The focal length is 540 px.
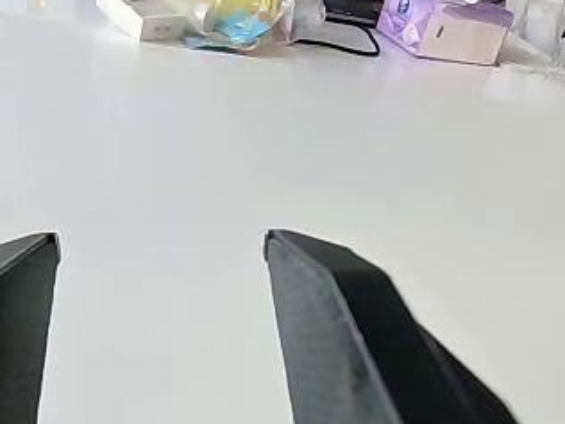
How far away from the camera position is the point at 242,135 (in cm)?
38.9

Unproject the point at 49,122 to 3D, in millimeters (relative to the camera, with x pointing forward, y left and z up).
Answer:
(337, 153, 60)

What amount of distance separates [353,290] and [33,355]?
5.1 cm

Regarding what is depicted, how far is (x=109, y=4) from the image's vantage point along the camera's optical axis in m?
0.530

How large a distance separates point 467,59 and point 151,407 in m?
0.657

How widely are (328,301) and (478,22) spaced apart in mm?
706

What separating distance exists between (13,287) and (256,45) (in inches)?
21.41

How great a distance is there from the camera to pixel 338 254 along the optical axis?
85 mm

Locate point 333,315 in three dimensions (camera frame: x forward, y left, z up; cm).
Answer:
(7.3, -0.6, -1.3)

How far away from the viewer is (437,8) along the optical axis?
2.241 feet

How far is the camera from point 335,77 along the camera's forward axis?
1.836ft

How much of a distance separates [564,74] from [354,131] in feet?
1.461

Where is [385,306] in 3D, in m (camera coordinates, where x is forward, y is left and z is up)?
(0.073, -0.013, -0.012)

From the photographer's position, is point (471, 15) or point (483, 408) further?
point (471, 15)

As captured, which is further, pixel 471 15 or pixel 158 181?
pixel 471 15

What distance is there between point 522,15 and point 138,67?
70.4cm

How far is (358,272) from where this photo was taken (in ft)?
0.258

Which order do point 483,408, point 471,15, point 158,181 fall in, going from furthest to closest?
point 471,15
point 158,181
point 483,408

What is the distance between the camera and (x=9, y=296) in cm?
7.1

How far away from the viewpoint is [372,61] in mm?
635

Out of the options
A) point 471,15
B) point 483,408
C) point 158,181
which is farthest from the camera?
point 471,15

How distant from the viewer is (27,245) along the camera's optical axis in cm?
8.4
